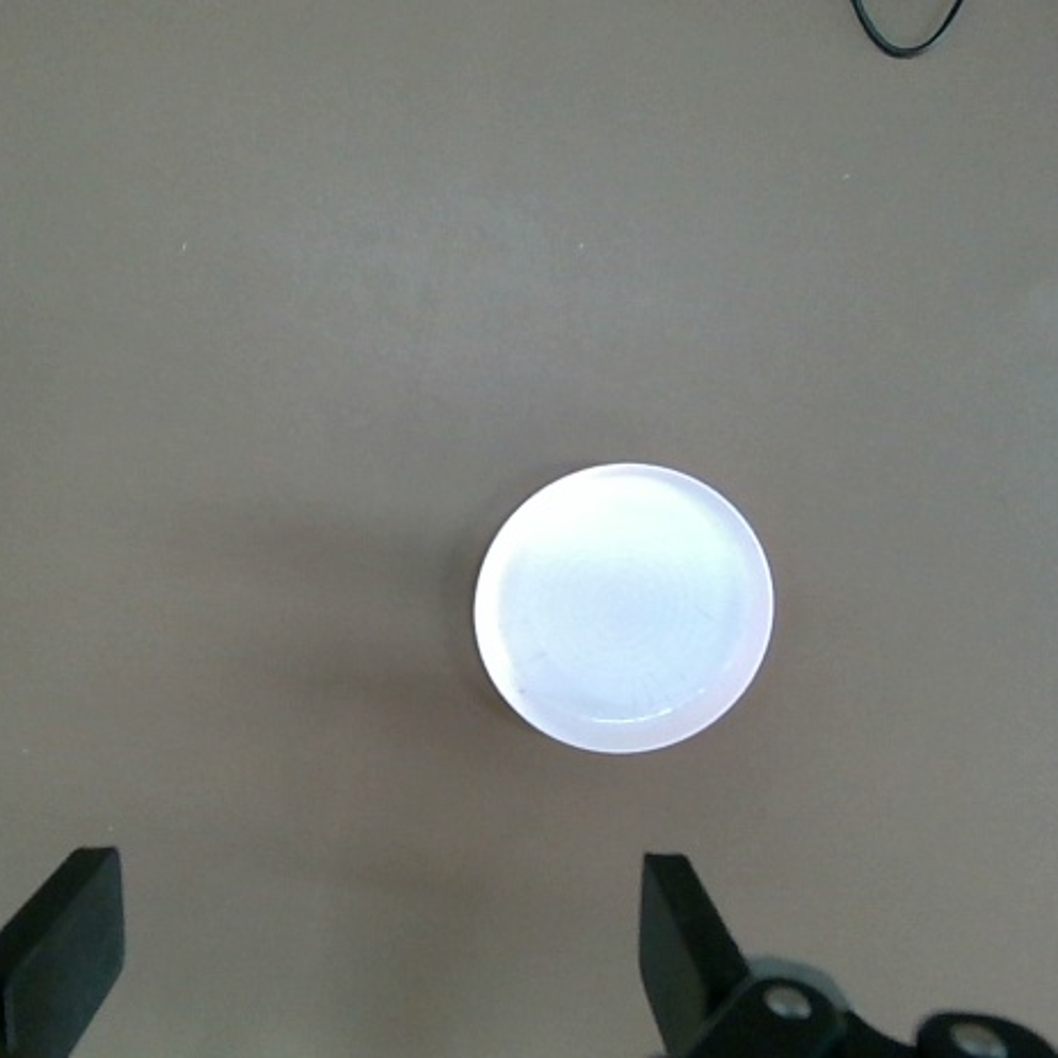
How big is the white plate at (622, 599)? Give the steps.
Real span: about 18.4 cm
Opposite edges: (476, 608), (771, 608)
Apparent span = 771 - 476 = 295 px
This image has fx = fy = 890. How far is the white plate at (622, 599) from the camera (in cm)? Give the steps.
Depth = focal length * real span / apparent span = 890 * 18.4 / 295 = 55.5 cm
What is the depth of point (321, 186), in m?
0.53
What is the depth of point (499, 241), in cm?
53.2
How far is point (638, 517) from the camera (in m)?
0.55
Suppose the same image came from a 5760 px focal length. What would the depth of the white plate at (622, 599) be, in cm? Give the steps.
Depth = focal length * real span / apparent span = 5760 * 18.4 / 295 = 359.3 cm
